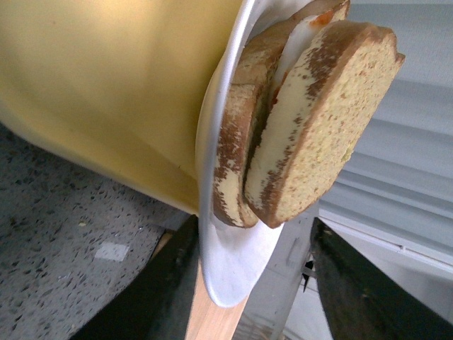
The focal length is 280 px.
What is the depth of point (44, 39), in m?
0.06
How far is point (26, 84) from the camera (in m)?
0.06
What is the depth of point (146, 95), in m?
0.10
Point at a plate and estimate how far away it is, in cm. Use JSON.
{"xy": [236, 254], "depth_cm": 17.3}
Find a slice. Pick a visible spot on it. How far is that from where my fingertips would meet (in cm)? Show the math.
Where the fingertips would meet: at (254, 225), depth ≈ 10.2 cm
Slice: at (333, 91), depth ≈ 9.8 cm
Ahead = object depth - fingertip depth = 9.8 - 10.2 = -0.4 cm
Right of the fingertips ≈ 2.7 cm
Down from the fingertips ≈ -4.7 cm
Total distance = √(ahead² + right² + down²) = √((-0.4)² + 2.7² + (-4.7)²) = 5.4 cm
